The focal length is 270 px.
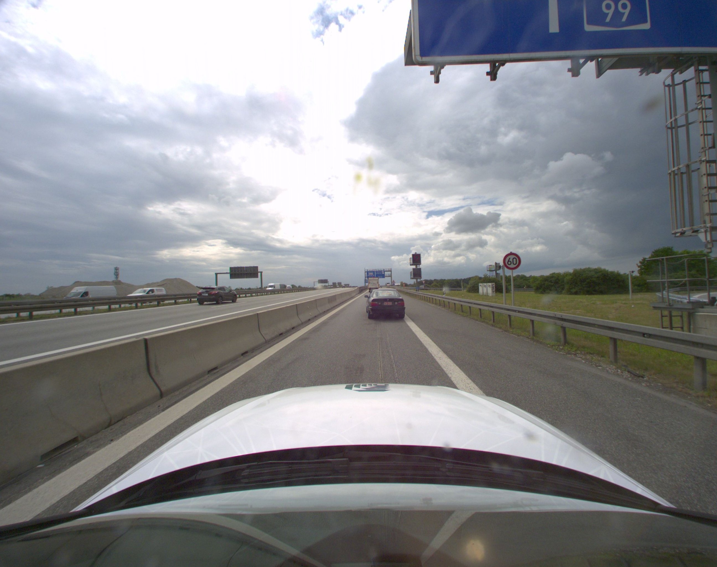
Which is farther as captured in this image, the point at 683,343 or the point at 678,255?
the point at 678,255

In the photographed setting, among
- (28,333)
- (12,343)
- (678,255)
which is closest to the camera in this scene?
(678,255)

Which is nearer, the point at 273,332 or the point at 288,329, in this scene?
the point at 273,332

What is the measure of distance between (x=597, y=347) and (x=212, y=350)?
8302 mm

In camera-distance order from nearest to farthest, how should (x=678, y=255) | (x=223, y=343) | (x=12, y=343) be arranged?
(x=223, y=343) → (x=678, y=255) → (x=12, y=343)

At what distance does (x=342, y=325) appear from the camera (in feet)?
32.9

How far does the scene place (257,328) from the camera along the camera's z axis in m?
7.06

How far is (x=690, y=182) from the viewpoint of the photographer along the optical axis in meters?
6.32

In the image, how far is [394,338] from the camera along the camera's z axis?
7555 millimetres

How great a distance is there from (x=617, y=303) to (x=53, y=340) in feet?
94.9

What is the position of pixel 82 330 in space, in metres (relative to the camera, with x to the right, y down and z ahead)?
(-10.19, 1.74, 9.74)

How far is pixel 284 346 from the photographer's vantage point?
22.3 feet

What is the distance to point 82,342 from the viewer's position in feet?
24.9

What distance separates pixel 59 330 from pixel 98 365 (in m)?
10.9

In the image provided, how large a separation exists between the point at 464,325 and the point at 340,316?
6140 millimetres

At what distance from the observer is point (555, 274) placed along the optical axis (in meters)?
40.4

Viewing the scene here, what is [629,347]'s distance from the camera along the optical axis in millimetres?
5976

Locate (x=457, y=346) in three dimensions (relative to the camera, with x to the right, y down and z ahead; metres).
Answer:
(2.25, 1.51, 6.40)

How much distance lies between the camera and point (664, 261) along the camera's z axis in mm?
6153

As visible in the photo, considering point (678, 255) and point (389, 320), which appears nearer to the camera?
point (678, 255)

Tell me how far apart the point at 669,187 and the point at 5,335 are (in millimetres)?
19616

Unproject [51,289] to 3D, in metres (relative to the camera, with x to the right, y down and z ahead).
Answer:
(-90.47, 2.25, 77.88)

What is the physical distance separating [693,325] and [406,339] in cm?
614
